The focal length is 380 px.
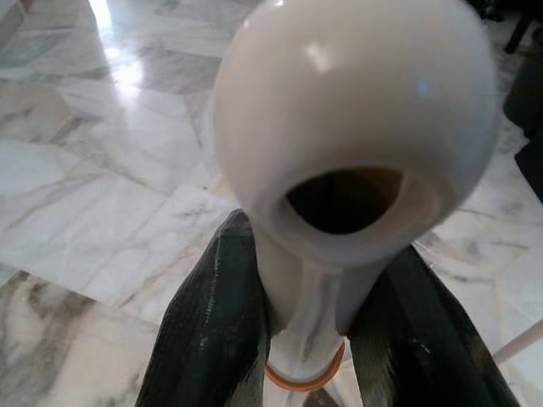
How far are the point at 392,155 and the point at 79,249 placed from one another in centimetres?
105.8

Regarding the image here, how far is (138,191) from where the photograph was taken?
1106 mm

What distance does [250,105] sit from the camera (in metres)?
0.06

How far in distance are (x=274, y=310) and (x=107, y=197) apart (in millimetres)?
1117

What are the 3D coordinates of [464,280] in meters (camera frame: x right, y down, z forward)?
(0.475, 0.189, 0.940)

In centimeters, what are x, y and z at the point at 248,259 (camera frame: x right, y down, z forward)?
(-0.4, 1.0, 7.0)

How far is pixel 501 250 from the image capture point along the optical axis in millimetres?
1002

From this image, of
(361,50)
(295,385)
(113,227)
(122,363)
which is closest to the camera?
(361,50)

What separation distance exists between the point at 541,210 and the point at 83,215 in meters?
1.30

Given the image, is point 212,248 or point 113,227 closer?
point 212,248

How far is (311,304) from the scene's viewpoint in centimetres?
6.6

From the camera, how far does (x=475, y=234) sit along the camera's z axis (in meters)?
1.03

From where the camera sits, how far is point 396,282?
0.218ft

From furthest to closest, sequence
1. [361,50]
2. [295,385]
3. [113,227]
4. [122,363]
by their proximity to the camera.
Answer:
[113,227]
[122,363]
[295,385]
[361,50]

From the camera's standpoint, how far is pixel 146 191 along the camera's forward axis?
3.630 feet

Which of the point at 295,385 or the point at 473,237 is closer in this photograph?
the point at 295,385

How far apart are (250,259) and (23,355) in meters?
0.97

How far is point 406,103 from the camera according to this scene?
5.7cm

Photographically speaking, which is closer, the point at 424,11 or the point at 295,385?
the point at 424,11

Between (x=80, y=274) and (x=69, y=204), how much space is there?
23.9 centimetres

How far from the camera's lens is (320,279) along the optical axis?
2.42 inches

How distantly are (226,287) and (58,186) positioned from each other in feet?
3.98

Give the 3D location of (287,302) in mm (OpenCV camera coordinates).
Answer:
(3, 17, 67)
